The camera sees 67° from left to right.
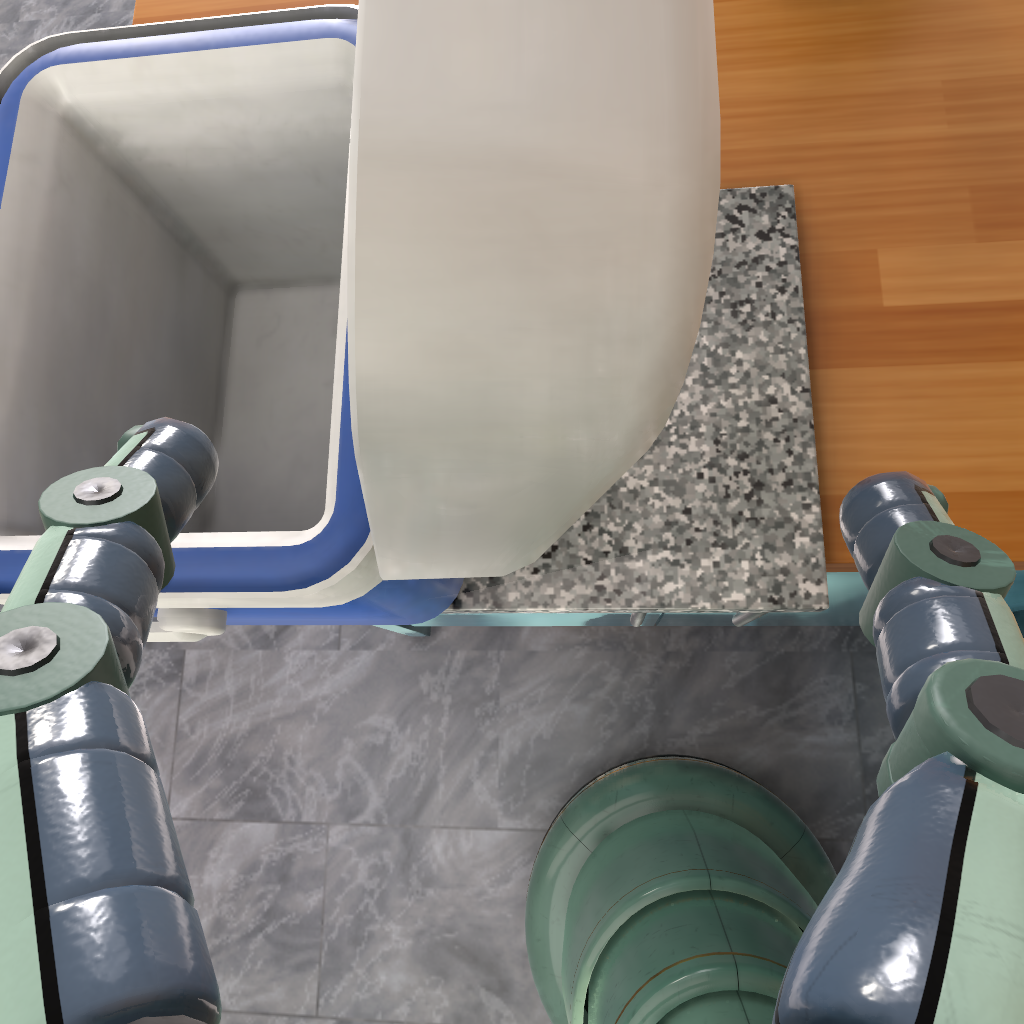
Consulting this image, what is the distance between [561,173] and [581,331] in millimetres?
19

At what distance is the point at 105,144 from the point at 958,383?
50.4cm

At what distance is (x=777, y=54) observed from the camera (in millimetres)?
552

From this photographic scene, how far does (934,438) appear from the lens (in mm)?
476

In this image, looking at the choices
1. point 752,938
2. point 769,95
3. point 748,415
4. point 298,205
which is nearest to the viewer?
point 298,205

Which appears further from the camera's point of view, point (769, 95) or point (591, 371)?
point (769, 95)

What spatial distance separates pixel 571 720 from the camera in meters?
1.352

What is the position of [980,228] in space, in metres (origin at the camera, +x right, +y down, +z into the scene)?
(0.307, -0.186, 0.503)

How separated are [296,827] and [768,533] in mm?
1194

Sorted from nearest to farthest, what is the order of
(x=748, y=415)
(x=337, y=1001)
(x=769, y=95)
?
(x=748, y=415) < (x=769, y=95) < (x=337, y=1001)

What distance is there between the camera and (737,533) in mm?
458

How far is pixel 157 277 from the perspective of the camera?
43.1 cm

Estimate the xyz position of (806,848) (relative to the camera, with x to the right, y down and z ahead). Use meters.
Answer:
(0.424, 0.485, 1.106)

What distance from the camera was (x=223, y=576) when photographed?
11.12 inches

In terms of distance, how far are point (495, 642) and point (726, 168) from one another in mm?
1003

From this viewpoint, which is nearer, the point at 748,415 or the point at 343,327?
the point at 343,327

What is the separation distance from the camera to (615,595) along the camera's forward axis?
1.506ft

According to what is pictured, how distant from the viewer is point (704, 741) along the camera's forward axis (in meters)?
1.317

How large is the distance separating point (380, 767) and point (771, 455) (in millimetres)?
1105

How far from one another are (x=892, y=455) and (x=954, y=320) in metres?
0.100

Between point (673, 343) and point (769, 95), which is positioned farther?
point (769, 95)

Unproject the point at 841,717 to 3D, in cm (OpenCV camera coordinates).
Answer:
(55.7, 34.7, 129.8)

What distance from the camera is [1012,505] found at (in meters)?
0.461
